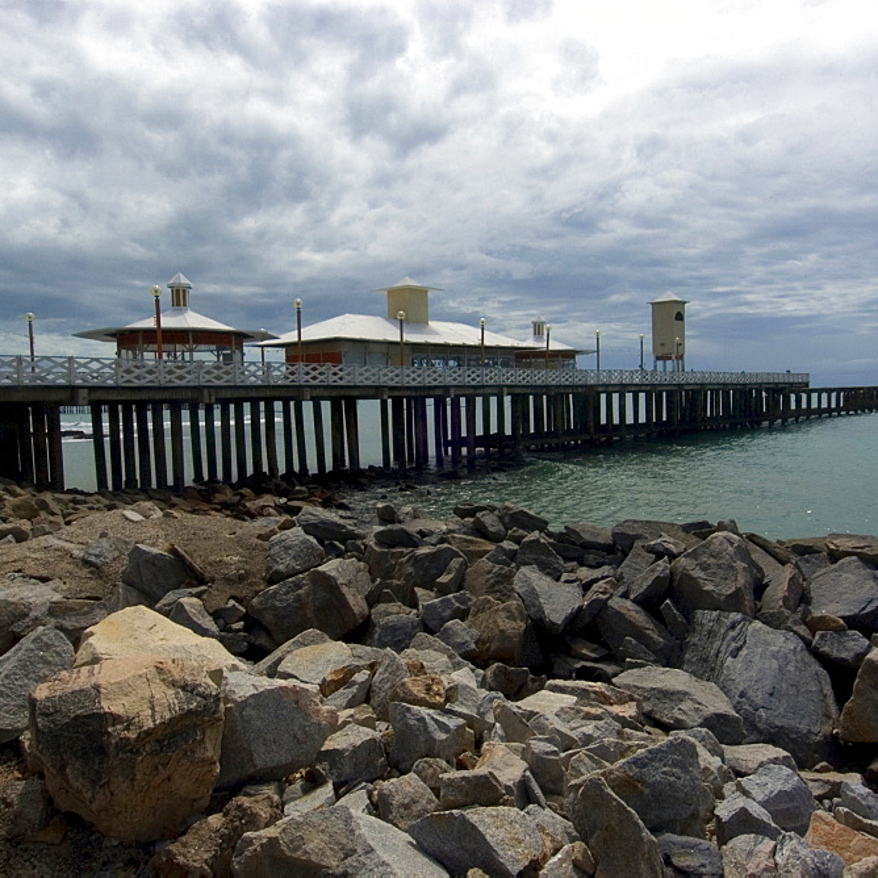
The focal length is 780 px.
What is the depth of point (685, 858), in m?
3.988
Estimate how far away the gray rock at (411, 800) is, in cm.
404.1
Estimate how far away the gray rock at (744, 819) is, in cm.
427.7
